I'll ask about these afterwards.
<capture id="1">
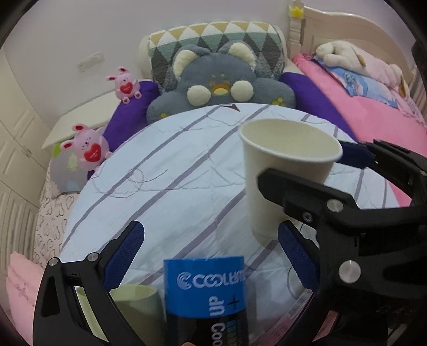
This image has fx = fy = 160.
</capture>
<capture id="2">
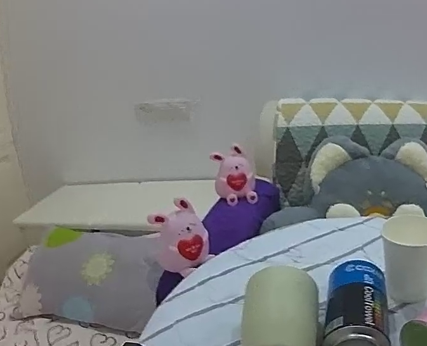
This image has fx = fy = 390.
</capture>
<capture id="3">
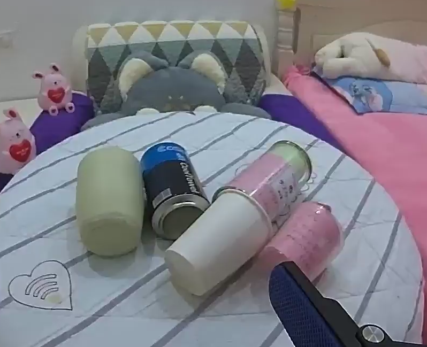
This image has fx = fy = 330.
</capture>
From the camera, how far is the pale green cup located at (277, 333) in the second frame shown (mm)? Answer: 309
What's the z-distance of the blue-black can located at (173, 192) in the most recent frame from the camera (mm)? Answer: 328
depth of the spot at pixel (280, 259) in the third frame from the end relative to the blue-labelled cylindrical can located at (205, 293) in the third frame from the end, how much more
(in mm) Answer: 54
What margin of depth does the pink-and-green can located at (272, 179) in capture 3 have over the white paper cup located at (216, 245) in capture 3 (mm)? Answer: 72
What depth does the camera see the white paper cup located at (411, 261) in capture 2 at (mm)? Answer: 366
